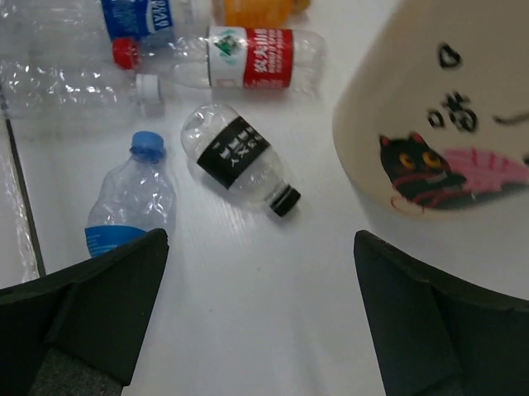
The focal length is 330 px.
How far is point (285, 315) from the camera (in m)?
0.33
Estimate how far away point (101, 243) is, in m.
0.27
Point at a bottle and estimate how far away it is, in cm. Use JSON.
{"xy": [221, 142], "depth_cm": 30.5}
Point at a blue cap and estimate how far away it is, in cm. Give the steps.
Pixel: (147, 143)
Endpoints: (131, 143), (163, 150)
Size in the image = sqrt((163 - 131)^2 + (150 - 143)^2) = 33 px
True size: about 3.2 cm
Depth = focal length * true size / size in the image = 330 * 3.2 / 33 = 32.0 cm
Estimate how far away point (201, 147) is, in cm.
31.6
